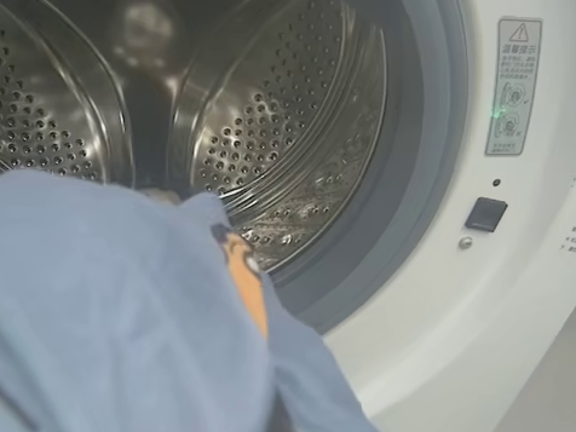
In this image, the depth of point (493, 70) is roughly 0.350 metres.
The z-distance from the camera to point (444, 49) is 0.332 metres.
The range from the camera to point (495, 119) is 0.367 metres.
